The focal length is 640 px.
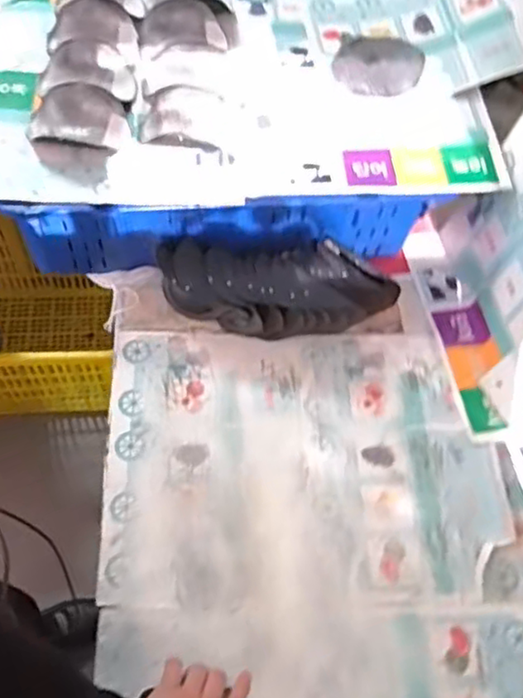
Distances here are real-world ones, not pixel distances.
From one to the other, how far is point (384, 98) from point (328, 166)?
181mm

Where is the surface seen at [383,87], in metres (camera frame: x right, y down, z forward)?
(0.194, -0.416, 1.050)

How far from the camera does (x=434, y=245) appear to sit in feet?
3.625

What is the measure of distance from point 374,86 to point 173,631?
865 millimetres

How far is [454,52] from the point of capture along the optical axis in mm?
1076

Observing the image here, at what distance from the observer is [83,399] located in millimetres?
1695

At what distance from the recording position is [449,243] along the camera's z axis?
3.627ft

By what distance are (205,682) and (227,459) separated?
293mm

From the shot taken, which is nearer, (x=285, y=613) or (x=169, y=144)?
(x=285, y=613)

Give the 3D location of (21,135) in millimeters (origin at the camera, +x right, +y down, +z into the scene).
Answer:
(-347, -305, 920)

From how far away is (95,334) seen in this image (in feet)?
5.951

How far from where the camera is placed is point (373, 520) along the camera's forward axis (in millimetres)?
838

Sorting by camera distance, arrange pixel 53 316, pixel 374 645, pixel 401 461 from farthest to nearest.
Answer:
pixel 53 316 → pixel 401 461 → pixel 374 645

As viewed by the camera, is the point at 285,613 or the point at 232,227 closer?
the point at 285,613

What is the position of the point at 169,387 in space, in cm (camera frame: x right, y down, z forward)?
(-13.4, 5.7, 91.1)

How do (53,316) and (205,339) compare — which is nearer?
(205,339)

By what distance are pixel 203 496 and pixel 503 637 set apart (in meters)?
0.408

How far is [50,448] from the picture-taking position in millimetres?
1668

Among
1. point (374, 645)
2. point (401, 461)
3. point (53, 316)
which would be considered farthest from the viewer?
point (53, 316)

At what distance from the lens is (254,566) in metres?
0.793

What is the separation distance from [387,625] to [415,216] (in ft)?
1.913

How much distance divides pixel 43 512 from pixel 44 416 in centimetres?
26.1

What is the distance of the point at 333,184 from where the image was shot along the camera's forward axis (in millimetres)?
941
